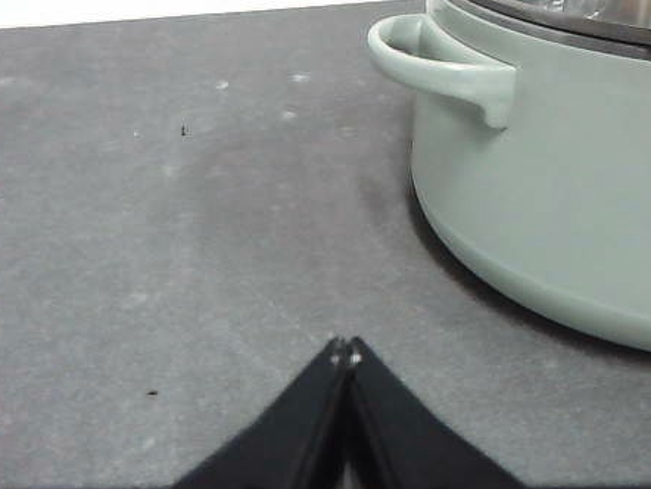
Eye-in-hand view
> Looking at this photo, what's the depth of the spot at pixel (561,423) (metres)?
about 0.261 m
> depth of the spot at pixel (645,435)
[metres]
about 0.254 m
> I'd like the distance from the camera to the pot at (600,196). [metres]
about 0.234 m
> For the spot at pixel (597,24) and the spot at pixel (37,233), which is farther from the camera?
the spot at pixel (37,233)
> which is nearer, the spot at pixel (164,335) or the spot at pixel (514,81)
the spot at pixel (514,81)
> Can you tell how far the spot at pixel (2,286) is from the camera (metres)?
about 0.348 m
